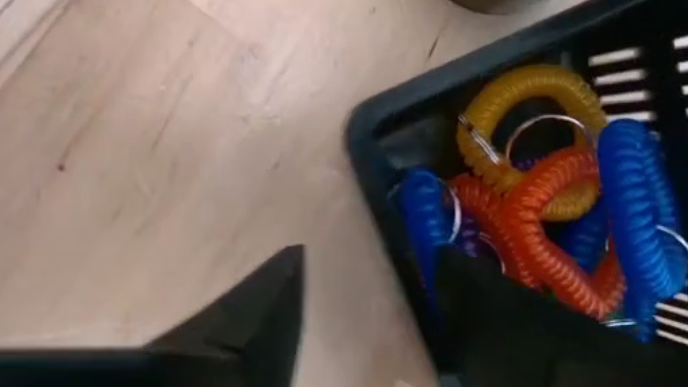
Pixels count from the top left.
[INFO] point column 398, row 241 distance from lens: 136 millimetres.
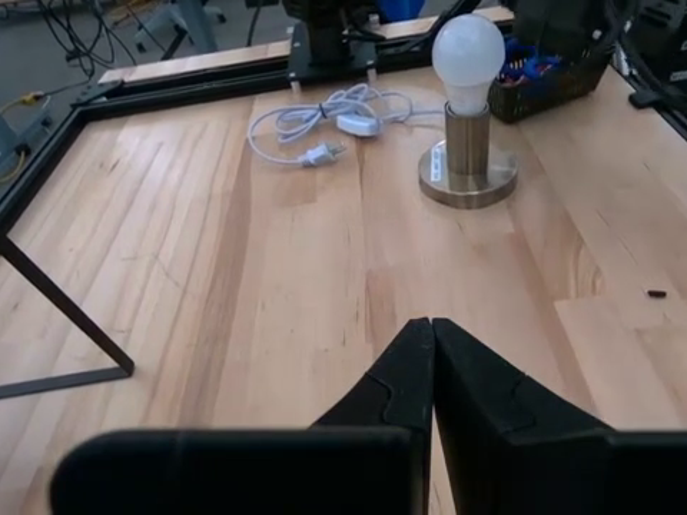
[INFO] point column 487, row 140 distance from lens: 421 millimetres.
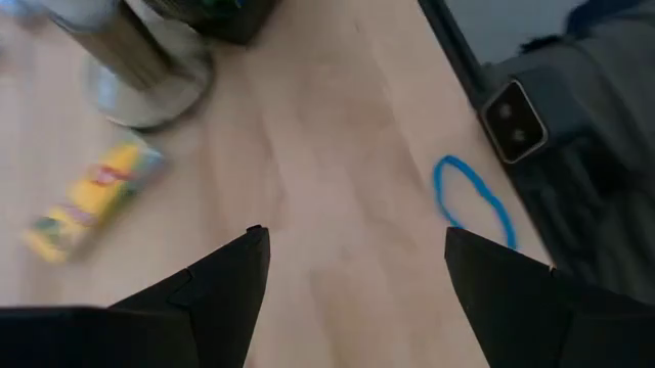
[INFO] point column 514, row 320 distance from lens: 73 millimetres.
